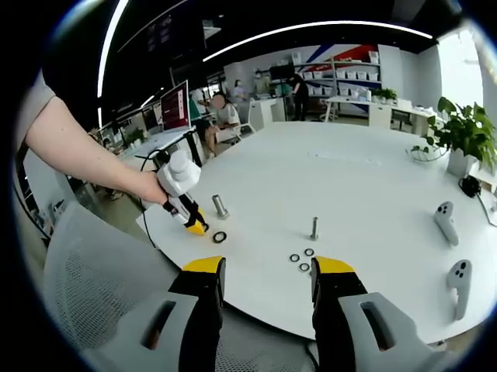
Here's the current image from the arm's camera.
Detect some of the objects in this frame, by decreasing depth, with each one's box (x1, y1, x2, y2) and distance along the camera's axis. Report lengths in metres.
- white storage bin: [336, 70, 346, 79]; 3.993 m
- white storage bin: [346, 71, 357, 80]; 3.773 m
- white storage bin: [357, 71, 367, 80]; 3.597 m
- white storage bin: [368, 72, 378, 81]; 3.372 m
- white desk: [325, 96, 436, 136]; 2.082 m
- computer monitor: [161, 81, 191, 130]; 0.689 m
- metal bolt: [212, 195, 229, 219]; 0.405 m
- white desk: [145, 122, 497, 343]; 0.396 m
- black rubber ring: [299, 263, 310, 272]; 0.263 m

